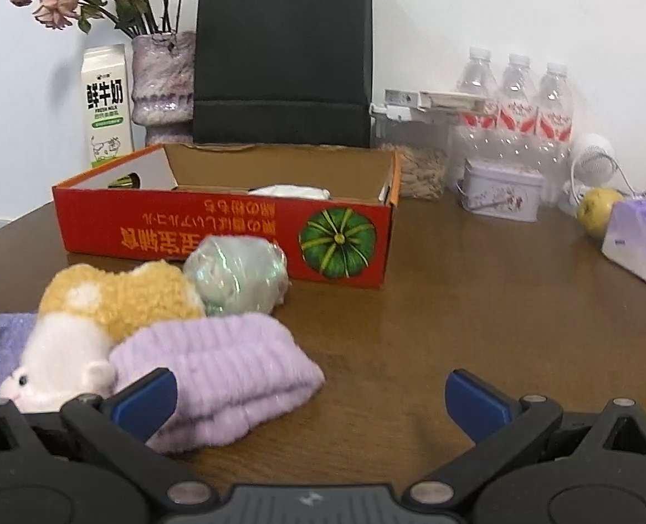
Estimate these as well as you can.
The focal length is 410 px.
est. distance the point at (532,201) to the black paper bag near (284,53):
38 centimeters
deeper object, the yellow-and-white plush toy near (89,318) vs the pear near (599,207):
the pear
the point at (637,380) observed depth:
22 centimeters
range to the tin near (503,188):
49 centimeters
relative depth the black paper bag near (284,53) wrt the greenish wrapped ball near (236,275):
26 centimeters
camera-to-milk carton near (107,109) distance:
54 centimeters
